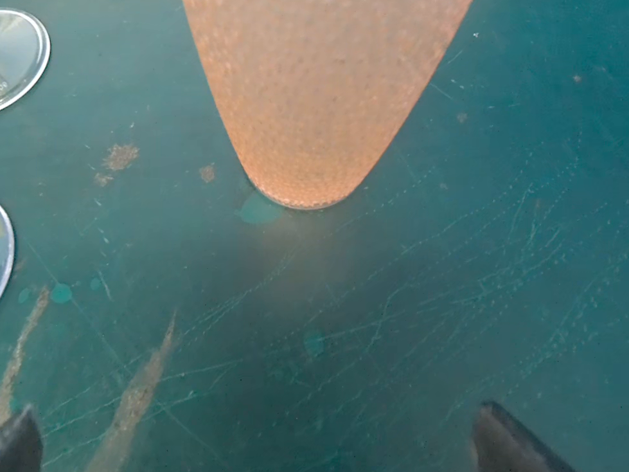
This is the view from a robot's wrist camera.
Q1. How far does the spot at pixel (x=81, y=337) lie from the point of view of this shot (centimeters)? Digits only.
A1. 15.5

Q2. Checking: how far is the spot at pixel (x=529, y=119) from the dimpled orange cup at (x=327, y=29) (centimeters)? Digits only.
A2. 15.1

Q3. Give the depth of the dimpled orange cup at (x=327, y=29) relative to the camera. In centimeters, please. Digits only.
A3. 8.5

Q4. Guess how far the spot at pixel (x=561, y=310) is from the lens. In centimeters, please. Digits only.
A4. 17.6

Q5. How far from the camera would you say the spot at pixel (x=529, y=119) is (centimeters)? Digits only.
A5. 20.5

